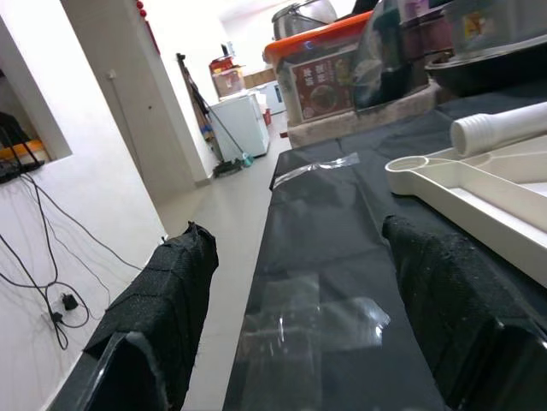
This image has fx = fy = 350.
1. How far back from the lens is the spot at x=384, y=310, in inches? Number only.
11.2
2. what is distance between the spot at x=485, y=360 and the spot at x=483, y=230
I need it in inches. Number only.
11.6
3. At what distance from the camera does the spot at x=379, y=48 appear, in inches? Number only.
45.3
